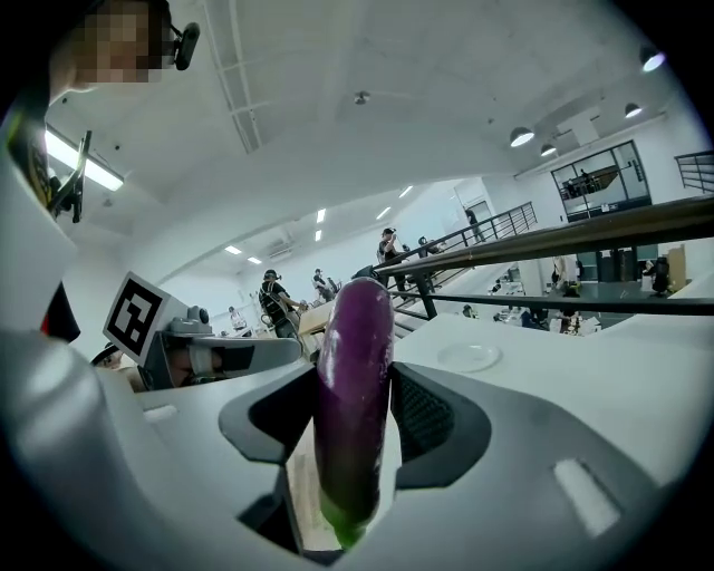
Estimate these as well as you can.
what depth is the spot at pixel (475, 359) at 0.38 meters
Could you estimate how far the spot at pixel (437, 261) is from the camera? 0.78 meters
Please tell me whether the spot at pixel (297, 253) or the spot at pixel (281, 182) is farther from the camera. the spot at pixel (297, 253)
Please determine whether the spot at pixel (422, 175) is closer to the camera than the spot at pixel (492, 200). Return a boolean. true
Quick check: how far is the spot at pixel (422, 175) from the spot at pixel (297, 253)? 3.97 meters
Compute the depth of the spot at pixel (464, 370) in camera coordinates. 0.37 meters
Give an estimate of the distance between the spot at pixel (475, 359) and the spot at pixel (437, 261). 0.51 meters
